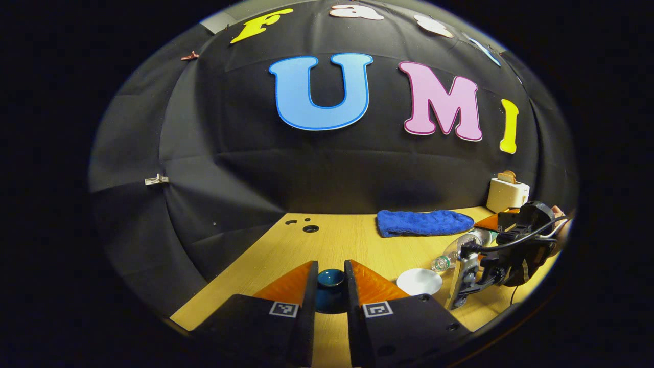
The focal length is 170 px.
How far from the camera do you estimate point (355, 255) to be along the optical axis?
0.377 m

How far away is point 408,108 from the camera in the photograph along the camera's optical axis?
1.374 ft

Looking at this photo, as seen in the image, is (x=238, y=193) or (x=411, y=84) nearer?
(x=411, y=84)

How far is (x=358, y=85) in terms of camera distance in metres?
0.411

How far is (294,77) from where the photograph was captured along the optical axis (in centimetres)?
40.9

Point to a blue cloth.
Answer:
[424,223]

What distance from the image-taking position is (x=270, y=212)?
2.167 ft

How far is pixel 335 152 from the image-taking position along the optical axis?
1.681 ft

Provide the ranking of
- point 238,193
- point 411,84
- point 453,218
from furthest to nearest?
point 238,193, point 453,218, point 411,84

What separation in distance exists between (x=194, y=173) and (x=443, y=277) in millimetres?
817

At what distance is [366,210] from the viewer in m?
0.605

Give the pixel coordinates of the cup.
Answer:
[419,281]

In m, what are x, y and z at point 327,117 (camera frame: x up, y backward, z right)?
(0.242, -0.458, 0.002)

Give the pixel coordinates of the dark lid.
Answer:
[330, 278]

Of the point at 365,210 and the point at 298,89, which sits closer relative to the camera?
the point at 298,89

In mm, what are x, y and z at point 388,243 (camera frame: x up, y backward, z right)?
(-179, -419, 175)

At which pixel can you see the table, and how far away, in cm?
(286,255), 37.6 cm

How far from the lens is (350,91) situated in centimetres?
42.2

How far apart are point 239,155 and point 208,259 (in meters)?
0.484

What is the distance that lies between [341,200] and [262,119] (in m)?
0.429

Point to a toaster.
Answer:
[507,194]

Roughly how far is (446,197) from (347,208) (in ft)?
1.340
